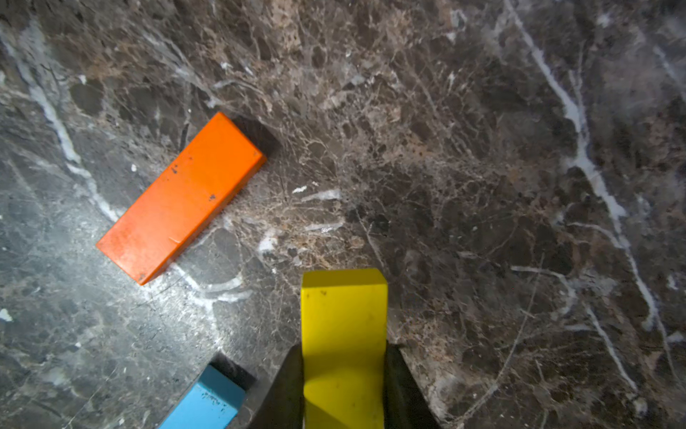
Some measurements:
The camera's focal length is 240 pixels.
TCP aim correction toward the yellow block at <343, 315> - right by 0.001 m, up by 0.024 m
the yellow block at <343, 315> distance to camera - 0.082 m
